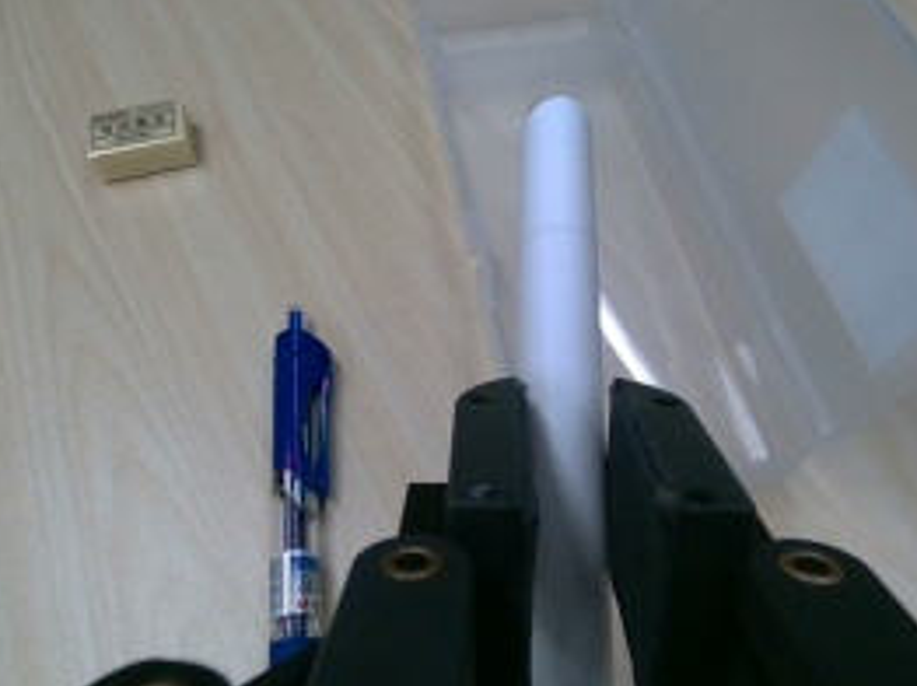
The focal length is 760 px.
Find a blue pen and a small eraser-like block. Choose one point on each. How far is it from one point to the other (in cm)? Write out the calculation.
Blue pen: pixel (302, 355), depth ≈ 21.0 cm
Small eraser-like block: pixel (141, 138), depth ≈ 25.1 cm
Offset in the image plane ≈ 9.7 cm
Depth offset = 25.1 - 21.0 = 4.1 cm
Distance = sqrt(offset in the image plane^2 + depth offset^2) = sqrt(9.7^2 + 4.1^2) = 10.5 cm
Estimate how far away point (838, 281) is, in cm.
18.4
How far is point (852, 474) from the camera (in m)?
0.204
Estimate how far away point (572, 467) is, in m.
0.095
